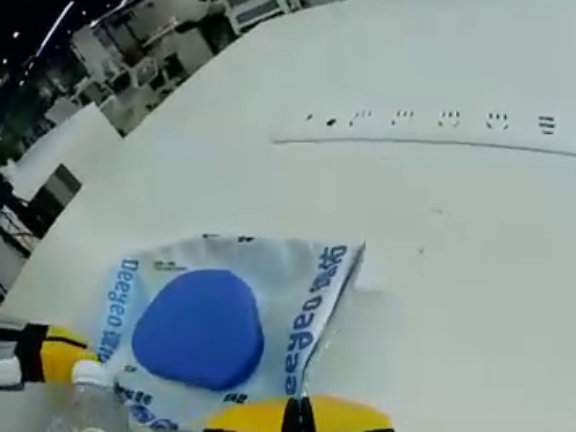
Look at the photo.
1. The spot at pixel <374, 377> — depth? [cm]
About 15.8 cm
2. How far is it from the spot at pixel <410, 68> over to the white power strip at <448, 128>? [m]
About 0.144 m
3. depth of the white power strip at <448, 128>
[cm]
About 26.6 cm
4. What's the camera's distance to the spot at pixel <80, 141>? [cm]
About 168.8 cm
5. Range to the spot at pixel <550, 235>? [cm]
About 16.3 cm
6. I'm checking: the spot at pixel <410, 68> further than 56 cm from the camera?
No
